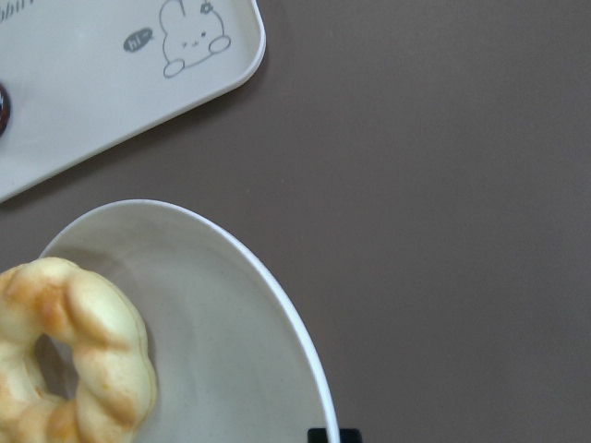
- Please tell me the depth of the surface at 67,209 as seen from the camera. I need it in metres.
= 0.348
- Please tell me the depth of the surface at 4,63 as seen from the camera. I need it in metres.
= 0.377
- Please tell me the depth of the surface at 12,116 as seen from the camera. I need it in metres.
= 0.371
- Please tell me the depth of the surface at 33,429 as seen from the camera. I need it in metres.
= 0.188
